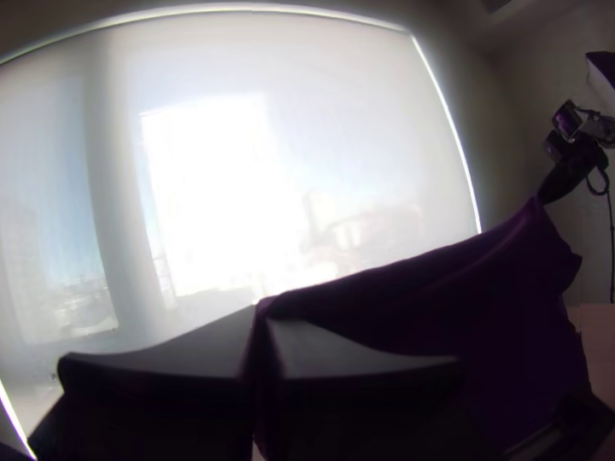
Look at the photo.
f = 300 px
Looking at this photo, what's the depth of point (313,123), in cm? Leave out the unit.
89.6

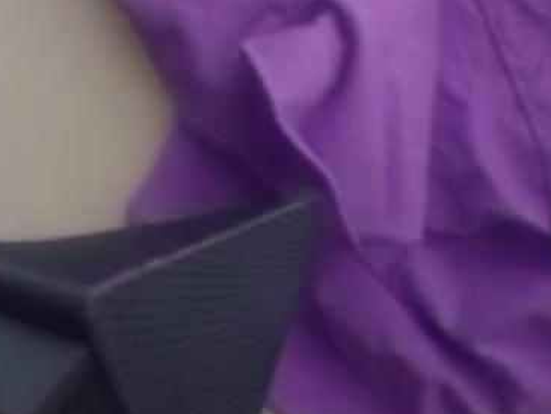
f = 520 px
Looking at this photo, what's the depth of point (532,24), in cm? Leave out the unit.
17.5

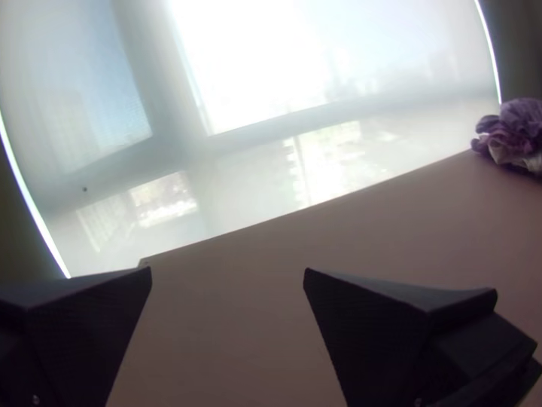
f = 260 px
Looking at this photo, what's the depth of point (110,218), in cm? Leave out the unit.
64.3

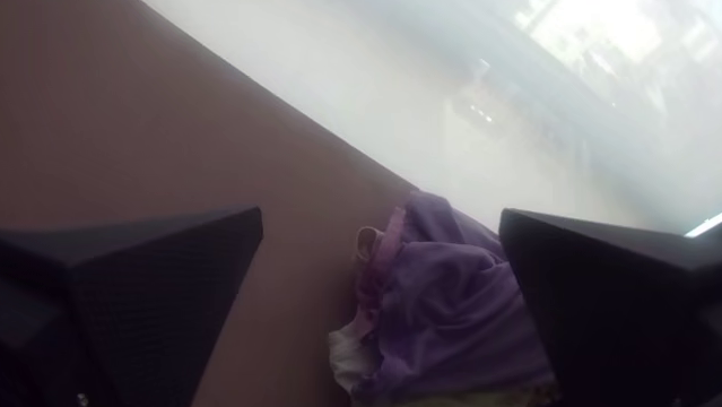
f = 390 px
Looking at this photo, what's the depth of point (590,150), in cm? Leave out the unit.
57.3

